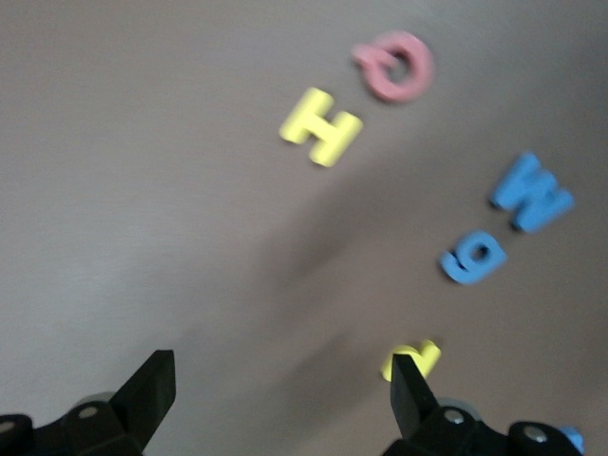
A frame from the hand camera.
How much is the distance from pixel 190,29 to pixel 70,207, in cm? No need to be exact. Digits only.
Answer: 12
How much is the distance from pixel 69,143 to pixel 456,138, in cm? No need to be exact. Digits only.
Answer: 22
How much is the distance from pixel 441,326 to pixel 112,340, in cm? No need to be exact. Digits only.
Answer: 21
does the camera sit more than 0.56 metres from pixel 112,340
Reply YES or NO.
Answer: NO
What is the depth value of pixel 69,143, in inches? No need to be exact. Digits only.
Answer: 8
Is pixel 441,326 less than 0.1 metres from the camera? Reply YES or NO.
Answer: NO
